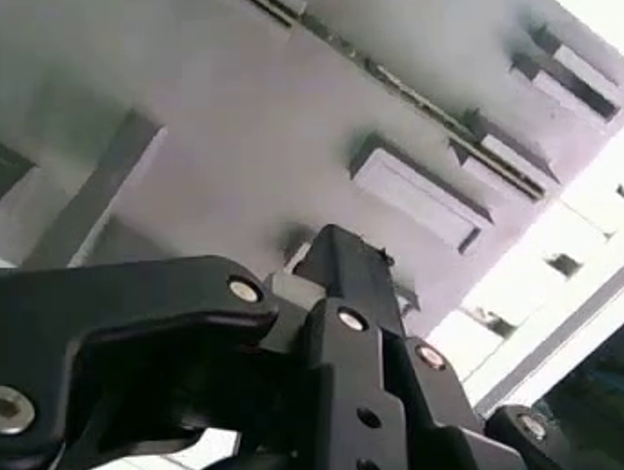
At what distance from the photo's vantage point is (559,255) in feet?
1.02

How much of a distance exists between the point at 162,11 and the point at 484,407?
9.02 inches

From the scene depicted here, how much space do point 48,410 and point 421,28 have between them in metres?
0.22

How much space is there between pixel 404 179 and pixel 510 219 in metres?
0.05

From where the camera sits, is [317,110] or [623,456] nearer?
[317,110]

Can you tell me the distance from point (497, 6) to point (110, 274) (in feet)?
0.66

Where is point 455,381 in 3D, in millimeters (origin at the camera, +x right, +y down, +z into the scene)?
(25, 26, 126)

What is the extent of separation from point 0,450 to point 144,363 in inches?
1.45

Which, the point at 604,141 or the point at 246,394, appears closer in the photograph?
the point at 246,394

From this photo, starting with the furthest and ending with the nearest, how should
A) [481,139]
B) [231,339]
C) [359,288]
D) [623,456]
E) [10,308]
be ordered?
1. [623,456]
2. [481,139]
3. [359,288]
4. [231,339]
5. [10,308]

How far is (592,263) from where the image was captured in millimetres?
312

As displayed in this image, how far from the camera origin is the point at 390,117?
0.28 meters

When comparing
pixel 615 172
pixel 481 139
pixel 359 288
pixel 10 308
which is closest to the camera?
pixel 10 308

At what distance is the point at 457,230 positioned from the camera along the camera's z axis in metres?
0.29

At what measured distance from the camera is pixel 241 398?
0.11m

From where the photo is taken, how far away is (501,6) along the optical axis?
26.0 centimetres

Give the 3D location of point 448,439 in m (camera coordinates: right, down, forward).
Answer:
(0.020, 0.029, 0.101)

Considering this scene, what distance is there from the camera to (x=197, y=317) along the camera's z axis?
10.4 centimetres

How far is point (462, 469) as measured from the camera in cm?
9.4

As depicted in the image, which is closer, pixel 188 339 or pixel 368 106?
pixel 188 339

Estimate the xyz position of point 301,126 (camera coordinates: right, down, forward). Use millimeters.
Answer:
(-4, -40, 279)

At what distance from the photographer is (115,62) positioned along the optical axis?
27.0 cm
